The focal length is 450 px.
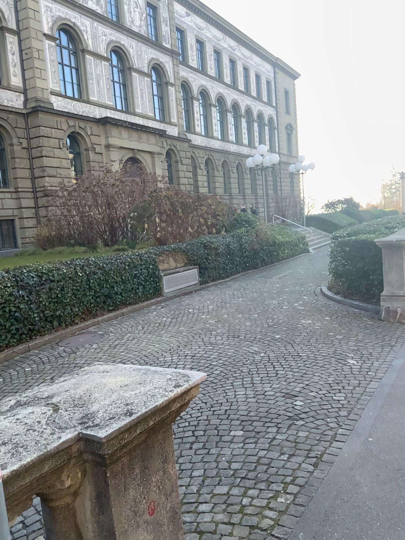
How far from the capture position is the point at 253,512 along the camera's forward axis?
2543 millimetres

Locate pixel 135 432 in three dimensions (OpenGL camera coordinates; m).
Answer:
(-0.20, -0.50, -1.33)

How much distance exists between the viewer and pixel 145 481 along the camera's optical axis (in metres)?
1.43

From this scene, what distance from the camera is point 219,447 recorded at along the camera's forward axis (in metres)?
3.43

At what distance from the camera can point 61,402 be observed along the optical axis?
4.35 ft

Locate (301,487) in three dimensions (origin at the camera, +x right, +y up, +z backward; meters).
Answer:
(0.62, -1.37, -2.77)

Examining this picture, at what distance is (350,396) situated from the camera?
416cm

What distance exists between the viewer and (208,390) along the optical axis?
4.74 metres

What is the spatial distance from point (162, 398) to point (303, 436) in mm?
2439

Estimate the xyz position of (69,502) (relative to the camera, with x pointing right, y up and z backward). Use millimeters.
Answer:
(-387, -698, -1321)

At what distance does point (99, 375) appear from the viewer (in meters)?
1.58

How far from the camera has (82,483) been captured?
1.30 metres

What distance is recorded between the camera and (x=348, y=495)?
2.65 metres

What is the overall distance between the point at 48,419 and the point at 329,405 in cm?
331
